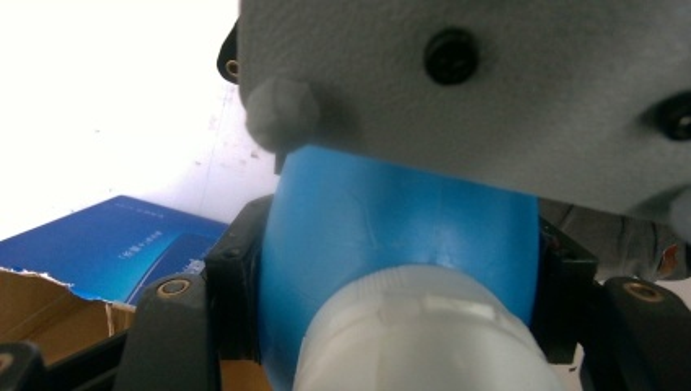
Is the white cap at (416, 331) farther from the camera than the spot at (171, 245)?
no

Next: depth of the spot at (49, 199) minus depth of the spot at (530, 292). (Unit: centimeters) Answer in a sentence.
The additional distance from the camera to the spot at (49, 199), beyond the spot at (530, 292), is 29.0 centimetres.

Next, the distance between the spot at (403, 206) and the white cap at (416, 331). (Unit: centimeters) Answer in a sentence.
The spot at (403, 206) and the white cap at (416, 331) are 2.5 centimetres apart.

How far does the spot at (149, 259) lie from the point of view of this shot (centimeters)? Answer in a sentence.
In this image, the depth of the spot at (149, 259) is roughly 26.8 centimetres.

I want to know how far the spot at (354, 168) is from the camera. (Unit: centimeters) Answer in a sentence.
Along the camera's viewing axis, the spot at (354, 168) is 7.1 centimetres out.

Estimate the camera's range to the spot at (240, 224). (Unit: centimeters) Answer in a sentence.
The spot at (240, 224) has a depth from the camera of 8.9 centimetres.

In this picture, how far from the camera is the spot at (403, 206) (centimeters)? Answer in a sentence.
In camera coordinates, the spot at (403, 206) has a depth of 6.7 centimetres.

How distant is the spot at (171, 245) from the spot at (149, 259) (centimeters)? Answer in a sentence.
From the spot at (149, 259) to the spot at (171, 245) it is 3.1 centimetres.

